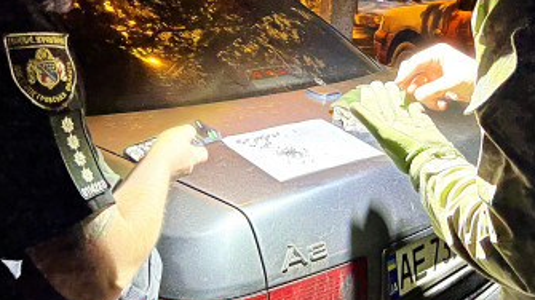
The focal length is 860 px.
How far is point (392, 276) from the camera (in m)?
1.55
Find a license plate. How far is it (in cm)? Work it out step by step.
Pixel: (417, 265)
Opposite edges: (388, 281), (449, 248)
Apparent size = √((449 − 388)² + (281 − 248)²) = 69 px
Real size ≈ 12.9 cm
Depth = focal length × real size / apparent size = 860 × 12.9 / 69 = 160.8 cm
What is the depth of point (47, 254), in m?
1.06
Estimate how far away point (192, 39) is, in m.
2.02
